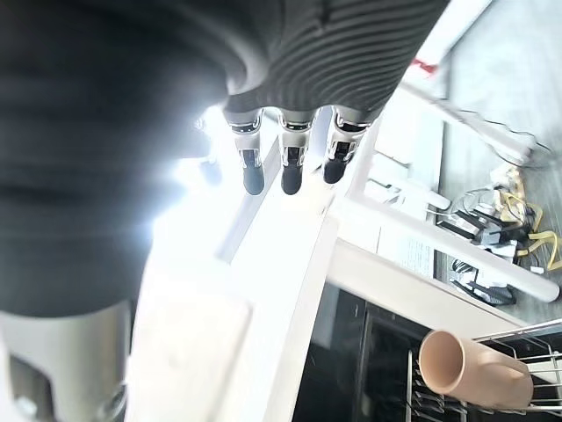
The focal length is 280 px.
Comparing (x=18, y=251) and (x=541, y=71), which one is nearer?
(x=18, y=251)

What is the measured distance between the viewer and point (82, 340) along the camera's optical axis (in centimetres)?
6.5

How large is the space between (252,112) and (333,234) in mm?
430

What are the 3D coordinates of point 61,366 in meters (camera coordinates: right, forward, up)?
(-0.048, 0.065, -0.033)

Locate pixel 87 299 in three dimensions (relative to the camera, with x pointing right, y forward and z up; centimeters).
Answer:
(-4.1, 6.3, -1.7)

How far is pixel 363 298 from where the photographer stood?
0.51 metres

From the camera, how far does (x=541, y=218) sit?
0.90 metres

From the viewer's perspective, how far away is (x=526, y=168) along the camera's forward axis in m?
1.02

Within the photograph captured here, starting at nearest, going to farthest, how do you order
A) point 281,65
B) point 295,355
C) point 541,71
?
point 281,65, point 295,355, point 541,71

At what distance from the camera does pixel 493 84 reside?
1412 mm

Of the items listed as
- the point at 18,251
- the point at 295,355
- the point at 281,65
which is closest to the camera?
the point at 18,251

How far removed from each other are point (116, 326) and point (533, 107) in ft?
5.27

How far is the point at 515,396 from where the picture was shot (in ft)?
1.12

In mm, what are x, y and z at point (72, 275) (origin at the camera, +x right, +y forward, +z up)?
(-42, 60, -11)

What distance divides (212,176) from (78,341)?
146mm

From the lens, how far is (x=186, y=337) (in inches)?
34.32

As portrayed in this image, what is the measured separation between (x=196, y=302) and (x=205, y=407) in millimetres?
300

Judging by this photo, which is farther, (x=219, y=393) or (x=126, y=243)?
(x=219, y=393)

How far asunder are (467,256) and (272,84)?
0.86 metres

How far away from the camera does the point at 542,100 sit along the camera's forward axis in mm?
1070

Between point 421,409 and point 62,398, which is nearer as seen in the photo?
point 62,398

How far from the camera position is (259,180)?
19.9cm
